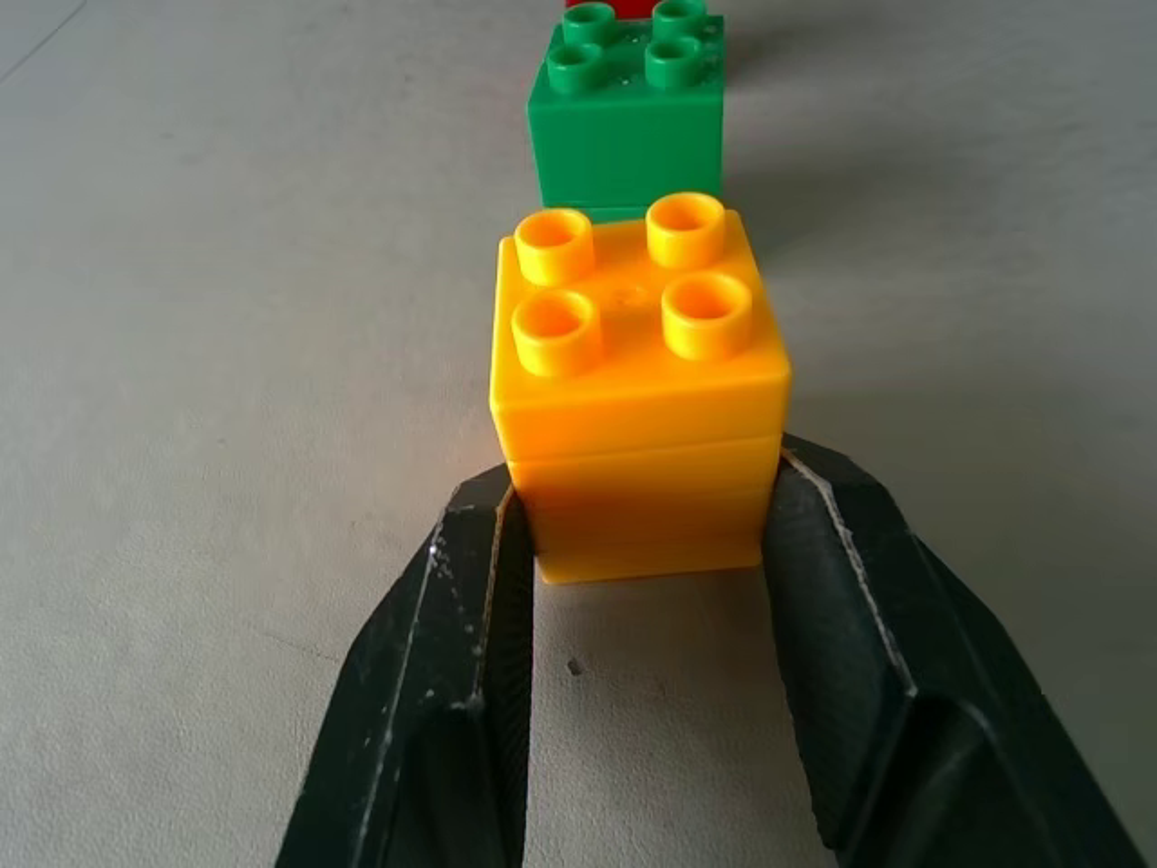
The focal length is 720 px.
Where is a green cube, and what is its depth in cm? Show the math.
Position in the image: (624, 109)
Edge pixels: (528, 109), (722, 109)
Span in pixels = 722 - 528 = 194 px
Real span: about 3.1 cm
Depth = focal length * real span / span in pixels = 720 * 3.1 / 194 = 11.5 cm
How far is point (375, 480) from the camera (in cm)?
11.9
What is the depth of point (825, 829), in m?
0.073
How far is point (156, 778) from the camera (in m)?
0.096
